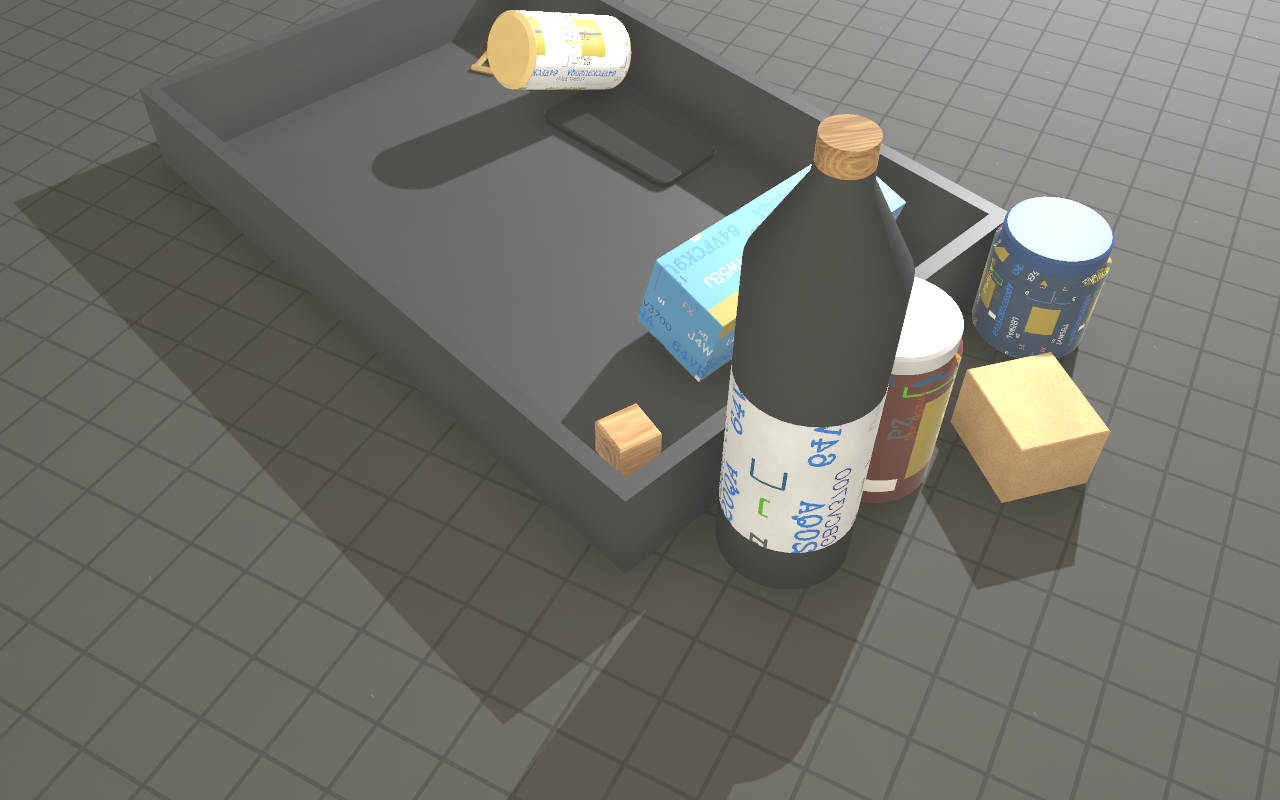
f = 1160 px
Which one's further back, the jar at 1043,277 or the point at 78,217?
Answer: Measured from the camera, the farther of the jar at 1043,277 and the point at 78,217 is the point at 78,217.
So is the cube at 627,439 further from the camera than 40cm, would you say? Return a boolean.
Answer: true
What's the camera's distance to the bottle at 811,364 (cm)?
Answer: Seen from the camera, the bottle at 811,364 lies at a depth of 58.9cm.
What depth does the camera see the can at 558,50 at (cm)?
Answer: The can at 558,50 is at a depth of 100.6cm.
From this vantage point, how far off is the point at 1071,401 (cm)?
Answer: The depth of the point at 1071,401 is 77.4cm.
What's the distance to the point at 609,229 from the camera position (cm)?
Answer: The point at 609,229 appears at a camera distance of 97.3cm.
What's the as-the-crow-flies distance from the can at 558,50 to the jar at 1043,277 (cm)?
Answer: The jar at 1043,277 lies at a distance from the can at 558,50 of about 45.5cm.
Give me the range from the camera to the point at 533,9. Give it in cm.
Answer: The estimated depth of the point at 533,9 from the camera is 117.6cm.
